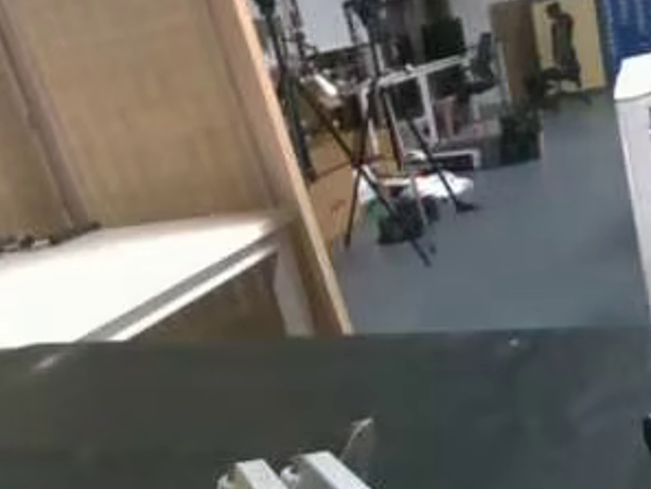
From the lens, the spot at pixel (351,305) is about 10.9ft away.
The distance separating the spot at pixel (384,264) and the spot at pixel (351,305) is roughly 1.6ft.
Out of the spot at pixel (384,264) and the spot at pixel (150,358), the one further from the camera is the spot at pixel (384,264).
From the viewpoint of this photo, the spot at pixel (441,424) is 1.6ft away.
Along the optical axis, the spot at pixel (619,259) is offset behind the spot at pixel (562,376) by 7.8ft.
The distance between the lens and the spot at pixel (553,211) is 12.2ft.
